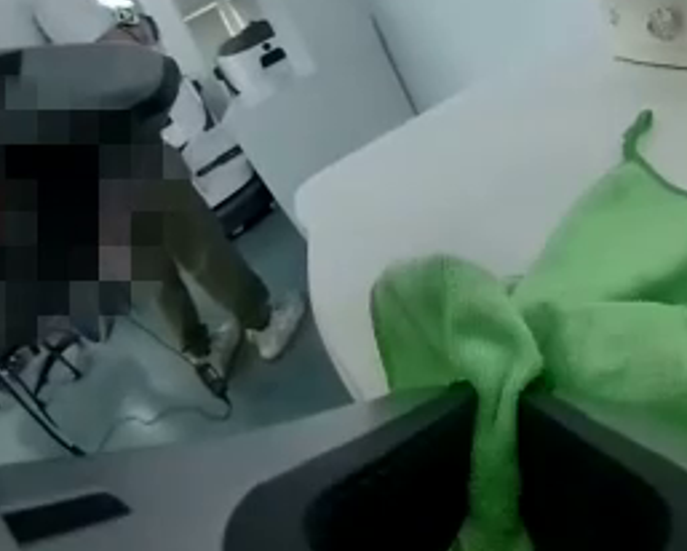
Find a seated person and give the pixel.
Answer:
[49,156]

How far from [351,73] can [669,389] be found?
139.6 centimetres

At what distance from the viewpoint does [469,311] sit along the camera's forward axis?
4.62 inches

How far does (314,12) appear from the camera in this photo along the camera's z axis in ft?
3.847

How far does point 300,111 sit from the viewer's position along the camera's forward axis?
133.4 centimetres

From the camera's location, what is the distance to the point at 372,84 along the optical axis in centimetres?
131.4

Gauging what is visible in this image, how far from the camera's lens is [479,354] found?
113 millimetres

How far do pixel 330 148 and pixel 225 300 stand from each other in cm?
63.8

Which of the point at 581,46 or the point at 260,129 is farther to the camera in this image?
the point at 260,129

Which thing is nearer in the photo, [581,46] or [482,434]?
[482,434]

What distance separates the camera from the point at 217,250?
141.2cm

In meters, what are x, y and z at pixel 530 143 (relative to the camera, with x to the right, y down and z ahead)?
(0.121, -0.087, 0.238)

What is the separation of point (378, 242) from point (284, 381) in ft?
4.218

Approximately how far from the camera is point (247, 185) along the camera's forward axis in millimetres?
2341

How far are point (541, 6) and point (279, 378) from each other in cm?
136.1

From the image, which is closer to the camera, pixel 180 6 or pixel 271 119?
pixel 271 119

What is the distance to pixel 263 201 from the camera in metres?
2.407

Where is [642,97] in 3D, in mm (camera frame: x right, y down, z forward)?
(195, -116, 199)
